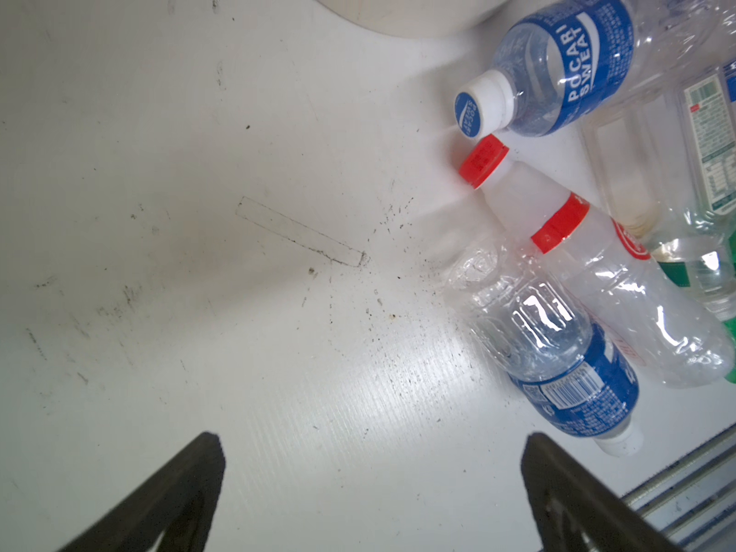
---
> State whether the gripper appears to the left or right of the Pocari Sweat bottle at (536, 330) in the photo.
Left.
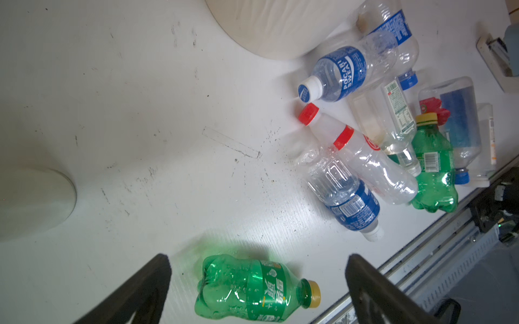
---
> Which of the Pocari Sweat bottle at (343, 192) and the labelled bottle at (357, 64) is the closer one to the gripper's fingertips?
The Pocari Sweat bottle.
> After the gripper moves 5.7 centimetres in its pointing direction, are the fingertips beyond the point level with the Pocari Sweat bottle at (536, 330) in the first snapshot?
No.
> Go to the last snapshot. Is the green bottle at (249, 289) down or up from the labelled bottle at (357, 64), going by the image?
Down.
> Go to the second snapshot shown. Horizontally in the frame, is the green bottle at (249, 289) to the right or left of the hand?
Left.
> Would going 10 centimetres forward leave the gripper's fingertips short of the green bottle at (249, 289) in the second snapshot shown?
No.
